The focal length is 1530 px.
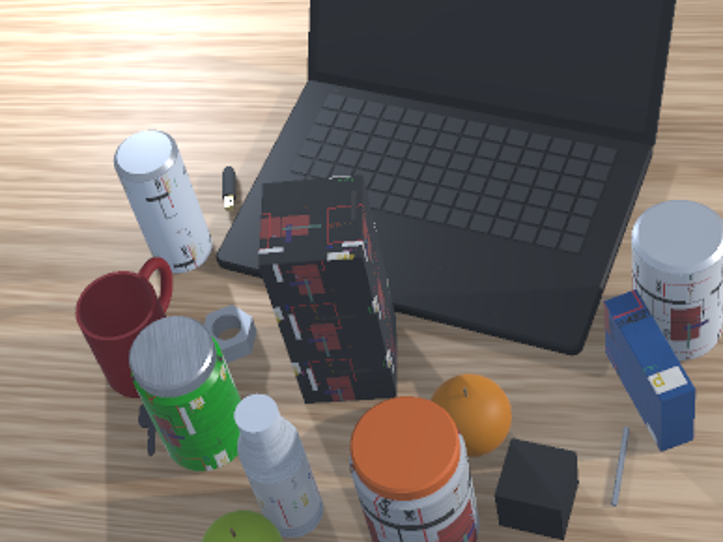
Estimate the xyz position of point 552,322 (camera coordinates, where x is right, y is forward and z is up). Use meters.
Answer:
(0.148, 1.207, -0.040)

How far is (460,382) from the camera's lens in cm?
113.7

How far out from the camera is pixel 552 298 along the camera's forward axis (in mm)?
1220

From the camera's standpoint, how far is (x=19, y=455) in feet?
4.002

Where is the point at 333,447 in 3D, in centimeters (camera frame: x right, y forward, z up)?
(-2.2, 118.4, -13.6)

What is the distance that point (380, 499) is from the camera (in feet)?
3.369

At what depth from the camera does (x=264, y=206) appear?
3.568ft

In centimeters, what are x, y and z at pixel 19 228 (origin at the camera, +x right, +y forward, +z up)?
(-30.7, 135.8, 3.7)

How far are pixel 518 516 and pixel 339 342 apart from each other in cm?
17.9

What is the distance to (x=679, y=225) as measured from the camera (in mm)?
1109

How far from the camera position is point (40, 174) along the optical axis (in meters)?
1.393

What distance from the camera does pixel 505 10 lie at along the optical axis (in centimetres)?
129.4

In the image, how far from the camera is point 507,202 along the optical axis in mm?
1280
